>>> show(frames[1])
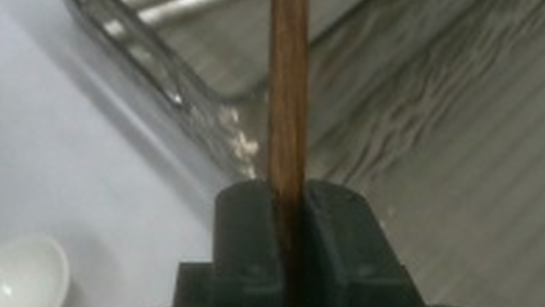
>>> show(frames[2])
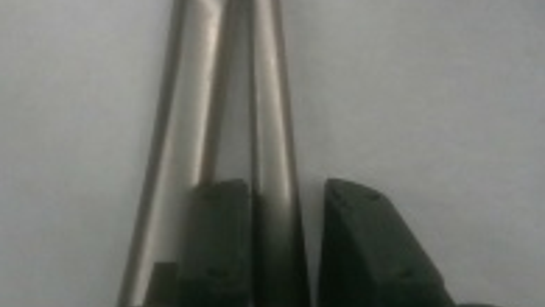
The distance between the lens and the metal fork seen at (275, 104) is 4.0 inches.
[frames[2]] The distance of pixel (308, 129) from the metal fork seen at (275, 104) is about 0.5 inches.
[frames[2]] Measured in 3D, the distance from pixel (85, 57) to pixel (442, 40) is 2.6 inches.
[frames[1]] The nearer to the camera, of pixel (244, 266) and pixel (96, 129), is pixel (244, 266).
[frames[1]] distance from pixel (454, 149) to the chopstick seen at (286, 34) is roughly 7.6 inches
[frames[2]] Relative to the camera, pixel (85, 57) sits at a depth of 4.4 inches.
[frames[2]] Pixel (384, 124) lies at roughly 4.5 inches from the camera.
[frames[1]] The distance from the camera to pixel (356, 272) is 2.9 inches.
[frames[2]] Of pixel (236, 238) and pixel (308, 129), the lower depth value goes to pixel (236, 238).
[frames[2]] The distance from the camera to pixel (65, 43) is 4.4 inches.
